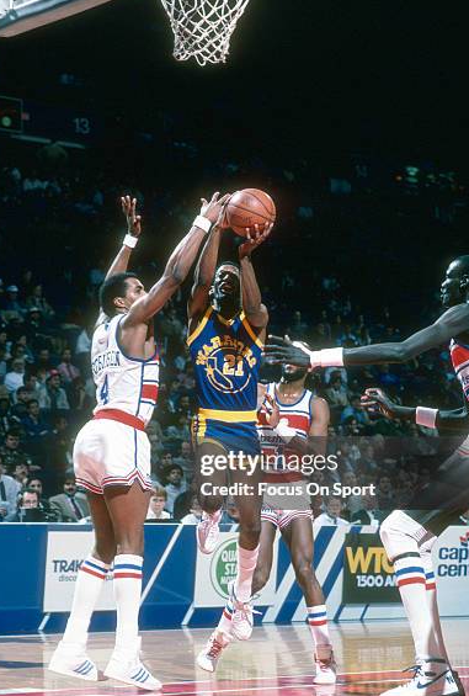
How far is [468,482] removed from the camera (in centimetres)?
656

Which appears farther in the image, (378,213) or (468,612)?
(378,213)

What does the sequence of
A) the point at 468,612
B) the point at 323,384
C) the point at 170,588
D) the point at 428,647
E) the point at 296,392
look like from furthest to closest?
the point at 323,384, the point at 468,612, the point at 170,588, the point at 296,392, the point at 428,647

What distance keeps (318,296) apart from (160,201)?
3696 millimetres

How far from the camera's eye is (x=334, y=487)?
16.1m

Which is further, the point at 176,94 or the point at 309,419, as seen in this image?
the point at 176,94

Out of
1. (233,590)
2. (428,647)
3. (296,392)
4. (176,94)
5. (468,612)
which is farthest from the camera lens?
(176,94)

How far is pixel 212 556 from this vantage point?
12456 mm

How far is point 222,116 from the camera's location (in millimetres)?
24140

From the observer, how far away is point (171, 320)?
725 inches

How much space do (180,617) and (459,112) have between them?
17.2 m

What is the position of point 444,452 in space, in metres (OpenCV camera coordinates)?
(3.53, 1.75, 18.59)

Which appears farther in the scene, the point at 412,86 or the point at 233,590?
the point at 412,86

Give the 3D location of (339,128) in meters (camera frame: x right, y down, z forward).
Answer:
(2.43, -5.10, 25.81)

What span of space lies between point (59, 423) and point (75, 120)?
28.4 ft

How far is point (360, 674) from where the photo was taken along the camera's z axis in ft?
27.1

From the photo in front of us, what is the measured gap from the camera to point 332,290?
22.7 metres

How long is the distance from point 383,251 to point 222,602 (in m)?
13.9

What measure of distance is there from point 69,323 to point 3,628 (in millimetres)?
6910

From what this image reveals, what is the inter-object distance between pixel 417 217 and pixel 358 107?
9.66 ft

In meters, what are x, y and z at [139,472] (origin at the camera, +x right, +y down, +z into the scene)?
(-0.58, 0.76, 6.78)

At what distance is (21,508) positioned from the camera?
39.5 ft

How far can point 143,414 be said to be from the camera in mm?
7004
